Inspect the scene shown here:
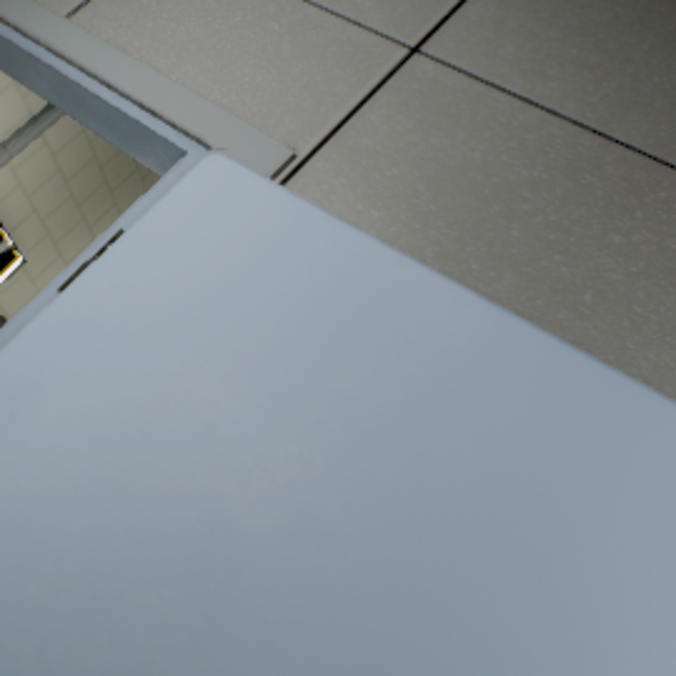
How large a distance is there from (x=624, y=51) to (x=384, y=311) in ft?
2.98

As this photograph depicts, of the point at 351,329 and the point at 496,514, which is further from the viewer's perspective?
the point at 351,329

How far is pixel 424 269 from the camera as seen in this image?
139cm

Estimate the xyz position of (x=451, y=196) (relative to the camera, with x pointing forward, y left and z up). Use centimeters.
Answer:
(163, -22, 29)

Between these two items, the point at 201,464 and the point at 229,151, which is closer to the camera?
the point at 201,464

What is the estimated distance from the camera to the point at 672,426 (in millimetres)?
1232

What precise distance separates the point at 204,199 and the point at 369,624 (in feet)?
2.60

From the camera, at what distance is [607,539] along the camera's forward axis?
1.17m

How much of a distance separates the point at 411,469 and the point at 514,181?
0.70m

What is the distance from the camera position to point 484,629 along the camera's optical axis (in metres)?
1.12

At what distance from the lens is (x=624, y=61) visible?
5.83 ft

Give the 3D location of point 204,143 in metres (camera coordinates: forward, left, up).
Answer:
(1.69, 0.29, 0.43)

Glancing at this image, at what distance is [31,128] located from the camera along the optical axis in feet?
13.1

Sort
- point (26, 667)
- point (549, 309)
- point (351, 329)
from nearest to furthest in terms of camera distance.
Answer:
1. point (26, 667)
2. point (351, 329)
3. point (549, 309)

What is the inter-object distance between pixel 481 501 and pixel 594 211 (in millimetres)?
685

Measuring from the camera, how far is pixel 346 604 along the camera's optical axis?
1.15 m

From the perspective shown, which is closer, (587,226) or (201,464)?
(201,464)

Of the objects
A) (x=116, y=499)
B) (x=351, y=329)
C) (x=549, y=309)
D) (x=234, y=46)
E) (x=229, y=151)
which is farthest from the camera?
(x=234, y=46)

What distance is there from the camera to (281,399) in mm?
1296

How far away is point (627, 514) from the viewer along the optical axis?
1.18 meters

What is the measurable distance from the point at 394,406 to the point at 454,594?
0.88ft

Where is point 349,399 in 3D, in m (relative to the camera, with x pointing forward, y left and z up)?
(1.29, -0.01, -0.09)

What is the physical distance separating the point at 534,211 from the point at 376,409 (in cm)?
58
